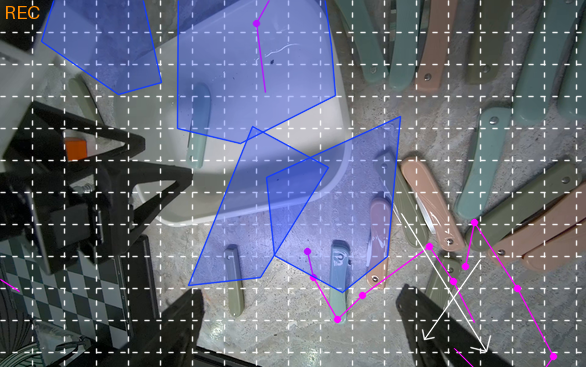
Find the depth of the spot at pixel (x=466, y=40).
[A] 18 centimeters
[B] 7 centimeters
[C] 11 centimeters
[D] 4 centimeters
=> A
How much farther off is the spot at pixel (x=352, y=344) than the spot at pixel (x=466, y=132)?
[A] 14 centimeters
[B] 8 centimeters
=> B
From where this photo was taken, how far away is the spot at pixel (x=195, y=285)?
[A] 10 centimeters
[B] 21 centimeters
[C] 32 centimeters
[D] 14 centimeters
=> C
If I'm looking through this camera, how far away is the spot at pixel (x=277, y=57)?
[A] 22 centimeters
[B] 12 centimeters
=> A
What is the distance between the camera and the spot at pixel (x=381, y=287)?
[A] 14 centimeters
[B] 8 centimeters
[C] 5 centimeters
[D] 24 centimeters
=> D
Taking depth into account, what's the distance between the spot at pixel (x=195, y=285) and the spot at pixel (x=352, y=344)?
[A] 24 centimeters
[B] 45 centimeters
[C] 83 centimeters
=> A
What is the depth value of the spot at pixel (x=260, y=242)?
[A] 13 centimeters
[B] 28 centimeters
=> B
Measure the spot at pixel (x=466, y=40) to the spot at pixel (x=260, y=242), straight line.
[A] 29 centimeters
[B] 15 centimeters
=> A
